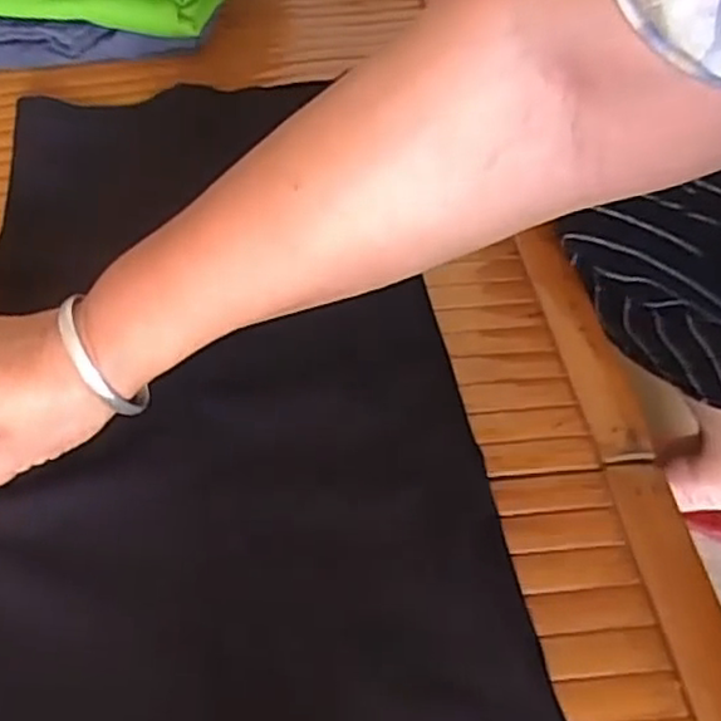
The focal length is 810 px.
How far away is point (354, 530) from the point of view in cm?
35.8

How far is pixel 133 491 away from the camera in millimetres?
350

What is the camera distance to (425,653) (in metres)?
0.326

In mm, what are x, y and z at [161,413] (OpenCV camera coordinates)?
(-91, 24, 363)

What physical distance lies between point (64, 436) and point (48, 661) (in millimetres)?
89

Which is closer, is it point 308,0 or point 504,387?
point 504,387

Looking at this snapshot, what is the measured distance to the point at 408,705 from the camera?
1.028ft

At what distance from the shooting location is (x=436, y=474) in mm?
375

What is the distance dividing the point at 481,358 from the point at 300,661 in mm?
176

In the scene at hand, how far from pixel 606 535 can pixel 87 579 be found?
221mm

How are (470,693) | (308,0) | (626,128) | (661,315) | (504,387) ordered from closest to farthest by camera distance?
1. (626,128)
2. (470,693)
3. (504,387)
4. (661,315)
5. (308,0)

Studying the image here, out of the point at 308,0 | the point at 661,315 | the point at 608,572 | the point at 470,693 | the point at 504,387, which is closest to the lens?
the point at 470,693

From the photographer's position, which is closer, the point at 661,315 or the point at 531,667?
the point at 531,667

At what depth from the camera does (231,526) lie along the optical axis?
350mm

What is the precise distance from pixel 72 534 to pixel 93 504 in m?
0.015

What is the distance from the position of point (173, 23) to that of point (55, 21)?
0.091 m

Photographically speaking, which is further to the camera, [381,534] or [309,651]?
[381,534]

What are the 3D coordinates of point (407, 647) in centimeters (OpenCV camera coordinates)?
(1.7, 11.2, 32.7)

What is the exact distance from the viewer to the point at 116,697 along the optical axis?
1.008 feet

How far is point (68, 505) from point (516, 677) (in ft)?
0.644

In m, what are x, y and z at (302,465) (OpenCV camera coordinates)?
(-0.027, 0.047, 0.369)

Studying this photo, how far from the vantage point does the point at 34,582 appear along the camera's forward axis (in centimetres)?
33.2

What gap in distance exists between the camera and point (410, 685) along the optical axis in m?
0.318
